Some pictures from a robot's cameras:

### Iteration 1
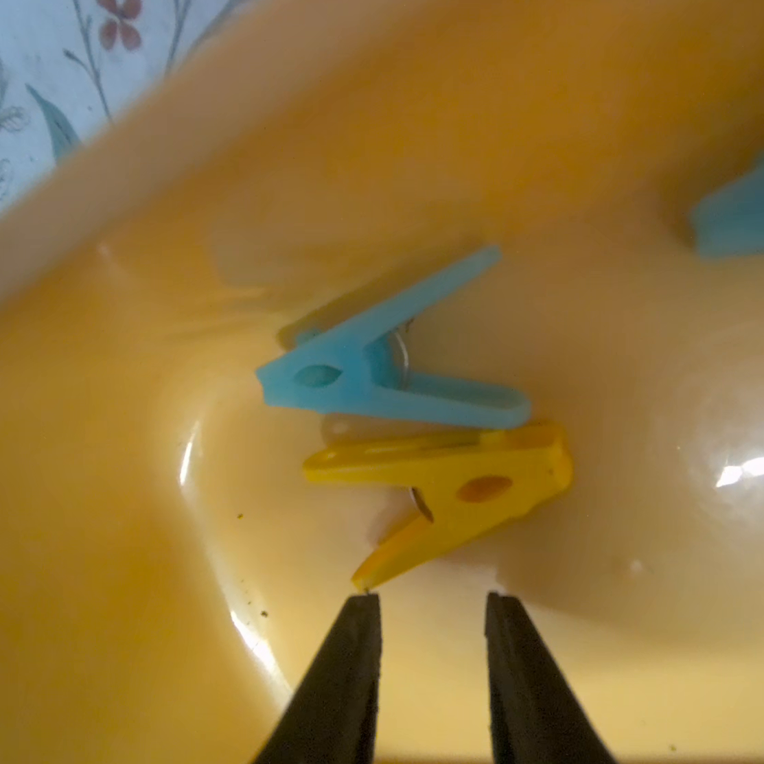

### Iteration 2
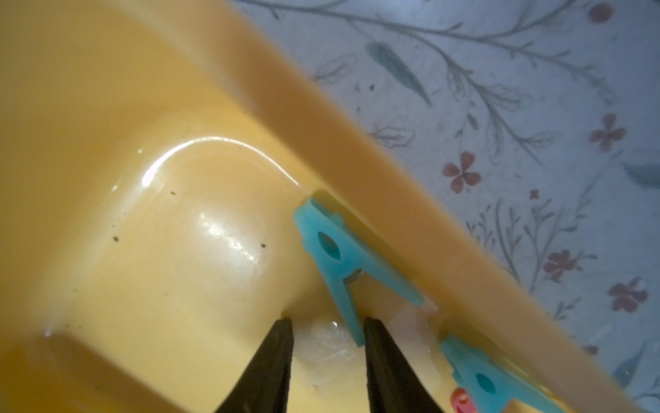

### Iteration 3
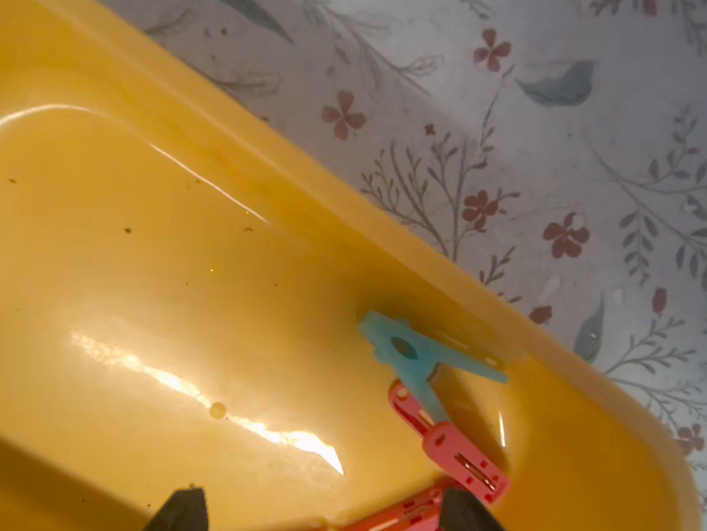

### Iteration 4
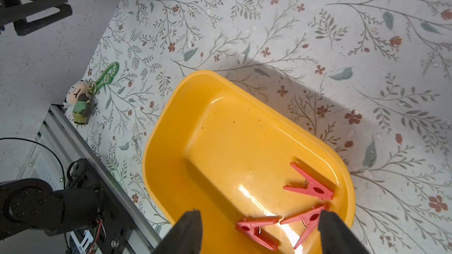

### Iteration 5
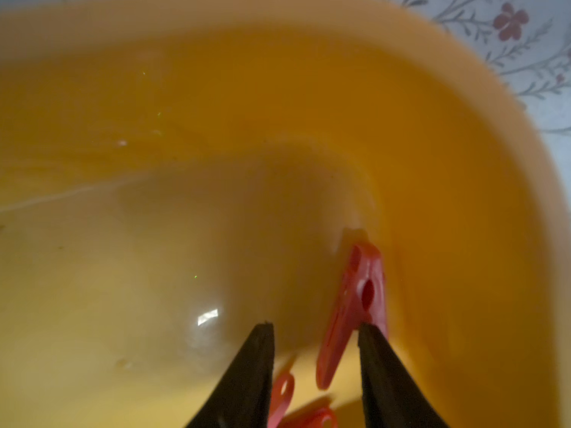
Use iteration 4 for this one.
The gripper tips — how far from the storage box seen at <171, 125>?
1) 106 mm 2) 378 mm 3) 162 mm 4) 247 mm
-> 4
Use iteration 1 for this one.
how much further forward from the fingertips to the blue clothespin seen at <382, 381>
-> 17 mm
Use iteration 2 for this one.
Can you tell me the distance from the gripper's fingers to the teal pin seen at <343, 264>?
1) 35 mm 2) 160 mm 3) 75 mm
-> 1
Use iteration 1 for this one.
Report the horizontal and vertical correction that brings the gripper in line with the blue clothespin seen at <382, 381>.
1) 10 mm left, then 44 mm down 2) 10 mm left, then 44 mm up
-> 2
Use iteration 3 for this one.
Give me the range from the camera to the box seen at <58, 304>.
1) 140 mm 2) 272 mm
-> 1
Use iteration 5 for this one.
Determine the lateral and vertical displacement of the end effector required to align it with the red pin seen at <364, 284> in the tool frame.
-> 19 mm right, then 15 mm up
